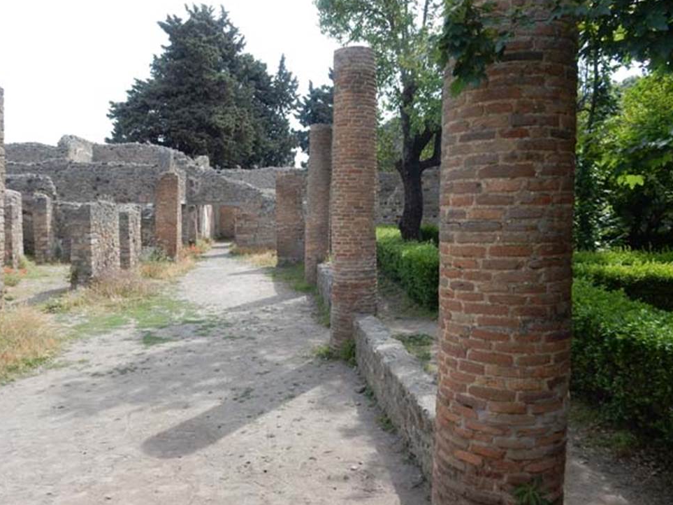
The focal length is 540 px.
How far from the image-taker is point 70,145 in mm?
27009

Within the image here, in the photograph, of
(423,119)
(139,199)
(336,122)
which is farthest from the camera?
(139,199)

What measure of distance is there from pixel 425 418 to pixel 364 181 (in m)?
4.61

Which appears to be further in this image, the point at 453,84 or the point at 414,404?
the point at 414,404

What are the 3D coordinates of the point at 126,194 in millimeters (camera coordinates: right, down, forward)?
(-9365, -2599, 23861)

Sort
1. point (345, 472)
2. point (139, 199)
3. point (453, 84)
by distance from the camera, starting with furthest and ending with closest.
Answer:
point (139, 199), point (345, 472), point (453, 84)

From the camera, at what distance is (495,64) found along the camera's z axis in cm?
288

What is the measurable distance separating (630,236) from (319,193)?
8803mm

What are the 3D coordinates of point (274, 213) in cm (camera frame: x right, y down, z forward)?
(-291, -182, 2516)

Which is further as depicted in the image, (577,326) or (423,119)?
(423,119)

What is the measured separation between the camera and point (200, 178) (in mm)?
25863

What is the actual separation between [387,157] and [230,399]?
1255 cm

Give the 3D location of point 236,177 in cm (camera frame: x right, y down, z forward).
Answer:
(-589, -443, 3167)

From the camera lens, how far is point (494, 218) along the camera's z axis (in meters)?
2.93

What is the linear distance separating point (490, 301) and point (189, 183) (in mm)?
24207

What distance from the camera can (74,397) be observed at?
6719mm

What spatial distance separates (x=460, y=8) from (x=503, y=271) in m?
1.35

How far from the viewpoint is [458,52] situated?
262 cm

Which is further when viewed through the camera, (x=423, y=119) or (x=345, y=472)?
(x=423, y=119)

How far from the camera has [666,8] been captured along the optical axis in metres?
2.37

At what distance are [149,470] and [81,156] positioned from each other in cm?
2725

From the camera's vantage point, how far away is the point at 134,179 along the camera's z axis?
78.4 ft

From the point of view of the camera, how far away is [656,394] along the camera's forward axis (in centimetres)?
448
